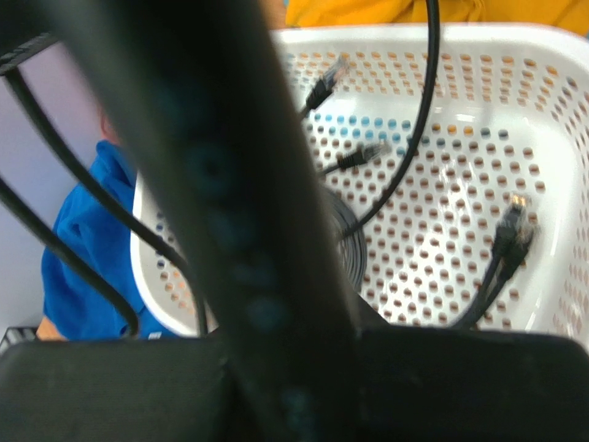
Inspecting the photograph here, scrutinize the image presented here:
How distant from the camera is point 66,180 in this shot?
0.582 m

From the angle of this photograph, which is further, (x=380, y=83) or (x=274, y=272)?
(x=380, y=83)

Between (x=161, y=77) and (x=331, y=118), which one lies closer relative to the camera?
(x=161, y=77)

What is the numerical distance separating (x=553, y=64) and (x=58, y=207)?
2.051 ft

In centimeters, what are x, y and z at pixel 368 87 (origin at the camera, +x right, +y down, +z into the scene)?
(5.7, -10.3, 30.1)

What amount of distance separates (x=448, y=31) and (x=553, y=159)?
11.4 cm

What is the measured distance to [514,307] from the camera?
0.262m

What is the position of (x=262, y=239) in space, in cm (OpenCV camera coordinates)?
(-0.3, 0.2, 4.4)

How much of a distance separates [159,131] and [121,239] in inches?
18.71

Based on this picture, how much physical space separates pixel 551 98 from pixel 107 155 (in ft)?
1.468

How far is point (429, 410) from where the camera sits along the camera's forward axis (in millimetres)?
30

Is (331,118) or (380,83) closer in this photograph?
(380,83)

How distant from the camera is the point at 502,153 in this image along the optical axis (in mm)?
271

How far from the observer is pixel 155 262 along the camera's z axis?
1.226ft

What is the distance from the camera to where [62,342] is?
0.035 m

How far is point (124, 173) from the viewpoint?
0.476 meters

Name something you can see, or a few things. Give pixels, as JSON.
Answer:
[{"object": "blurred black cord", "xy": [226, 183]}]

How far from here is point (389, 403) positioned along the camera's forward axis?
31 millimetres
